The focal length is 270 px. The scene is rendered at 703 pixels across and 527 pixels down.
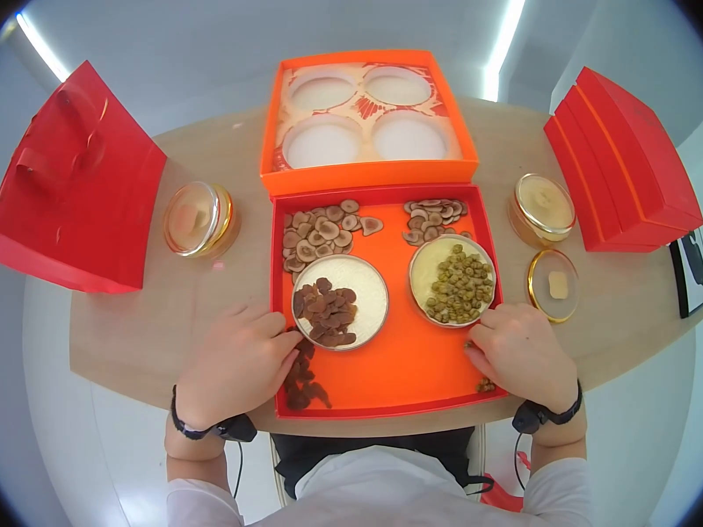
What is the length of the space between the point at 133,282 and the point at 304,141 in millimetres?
390

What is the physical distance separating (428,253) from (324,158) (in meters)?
0.193

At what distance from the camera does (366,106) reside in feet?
1.240

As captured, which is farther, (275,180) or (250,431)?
(275,180)

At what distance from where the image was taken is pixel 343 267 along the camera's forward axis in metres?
0.336

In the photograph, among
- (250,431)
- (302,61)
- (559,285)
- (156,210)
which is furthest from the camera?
(156,210)

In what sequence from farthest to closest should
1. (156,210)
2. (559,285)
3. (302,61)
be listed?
(156,210) → (302,61) → (559,285)

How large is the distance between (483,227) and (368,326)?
0.205m

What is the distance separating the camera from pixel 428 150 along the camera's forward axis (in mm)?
366

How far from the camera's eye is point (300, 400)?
321mm

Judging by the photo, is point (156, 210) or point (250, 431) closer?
point (250, 431)

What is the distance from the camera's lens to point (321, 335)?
0.313m

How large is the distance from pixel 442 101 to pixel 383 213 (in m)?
0.232

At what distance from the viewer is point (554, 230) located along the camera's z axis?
13.30 inches

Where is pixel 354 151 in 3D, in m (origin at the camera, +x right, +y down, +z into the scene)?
(0.004, -0.160, 0.365)

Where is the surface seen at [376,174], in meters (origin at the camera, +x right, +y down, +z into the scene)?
(0.033, -0.116, 0.343)

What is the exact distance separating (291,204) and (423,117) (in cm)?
25.1

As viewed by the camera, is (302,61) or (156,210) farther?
(156,210)

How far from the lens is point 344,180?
34.8 centimetres

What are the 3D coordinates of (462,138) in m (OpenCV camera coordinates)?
(0.164, -0.186, 0.347)

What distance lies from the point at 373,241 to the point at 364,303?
9.8 centimetres

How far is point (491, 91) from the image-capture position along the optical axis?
887 mm

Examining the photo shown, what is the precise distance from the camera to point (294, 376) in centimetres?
32.7
